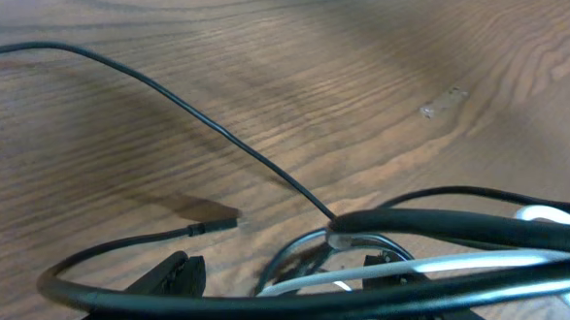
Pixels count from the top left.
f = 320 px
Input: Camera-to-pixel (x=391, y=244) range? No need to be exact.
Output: Looks like 26 cm.
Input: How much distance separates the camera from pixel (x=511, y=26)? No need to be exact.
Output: 45 cm.
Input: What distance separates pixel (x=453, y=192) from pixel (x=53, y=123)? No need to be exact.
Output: 34 cm or so.
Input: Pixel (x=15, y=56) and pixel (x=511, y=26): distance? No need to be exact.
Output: My estimate is 57 cm.
